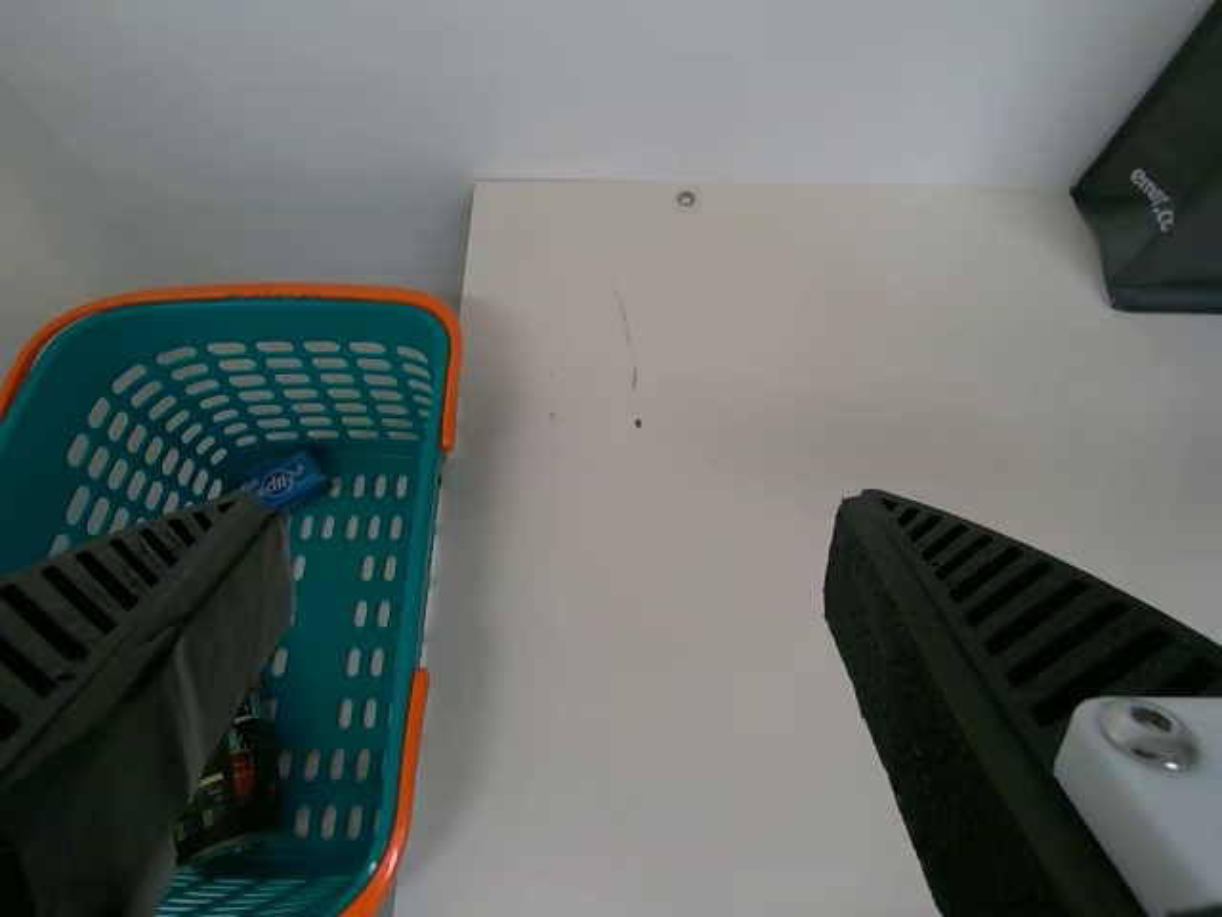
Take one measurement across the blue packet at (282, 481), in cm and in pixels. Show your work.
Actual size ≈ 4.3 cm
Endpoints: (274, 461), (293, 508)
Size in the image = √((293 - 274)² + (508 - 461)²) = 51 px
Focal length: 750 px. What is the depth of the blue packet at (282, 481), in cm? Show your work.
Distance = focal length · actual size / size in the image = 750 · 4.3 / 51 = 63.2 cm
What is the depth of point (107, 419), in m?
0.50
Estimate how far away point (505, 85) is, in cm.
52.1
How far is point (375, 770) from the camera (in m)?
0.53
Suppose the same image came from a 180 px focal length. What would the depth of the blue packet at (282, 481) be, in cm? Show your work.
Distance = focal length · actual size / size in the image = 180 · 4.3 / 51 = 15.2 cm
